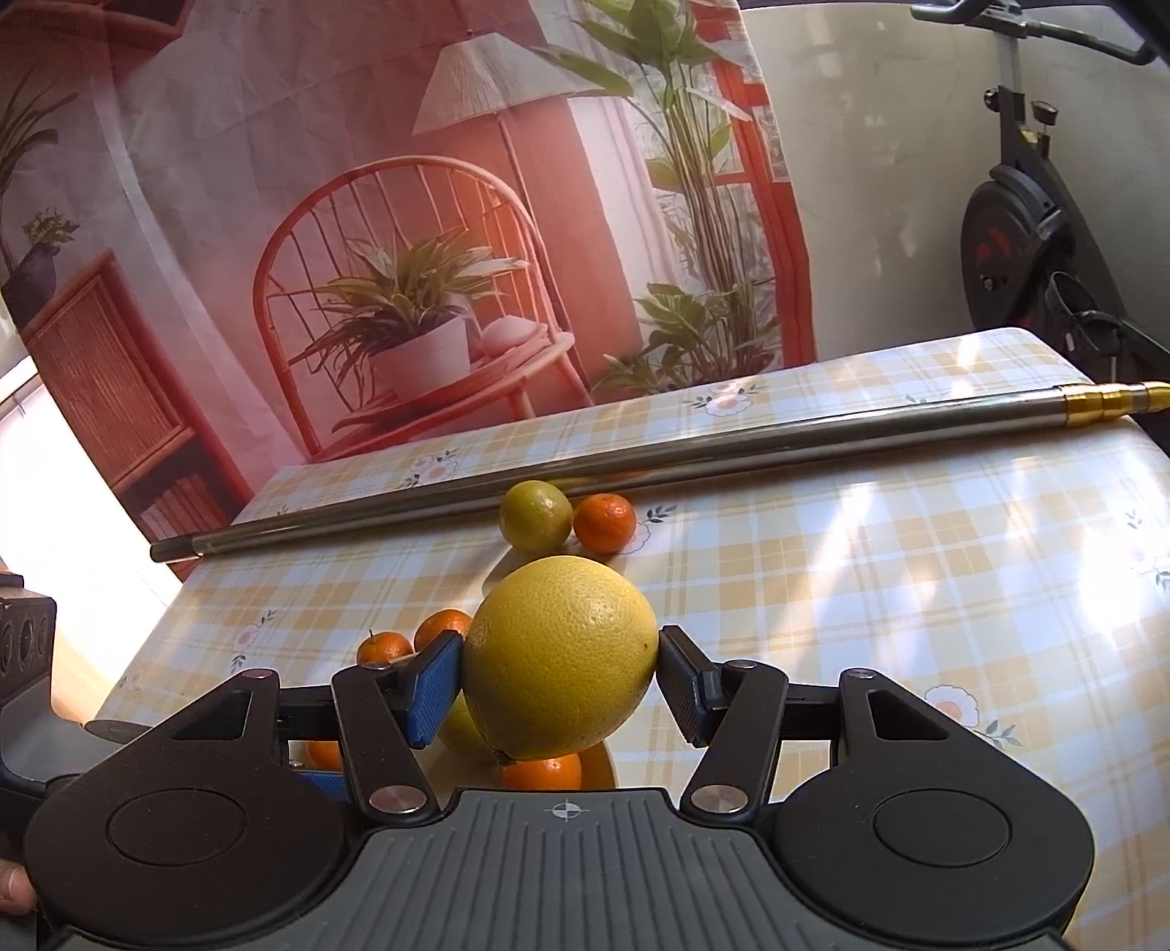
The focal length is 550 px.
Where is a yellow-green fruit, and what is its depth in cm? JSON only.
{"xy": [562, 641], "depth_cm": 11.5}
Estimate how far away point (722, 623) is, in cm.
26.6
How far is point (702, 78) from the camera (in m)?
0.642
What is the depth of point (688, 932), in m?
0.038
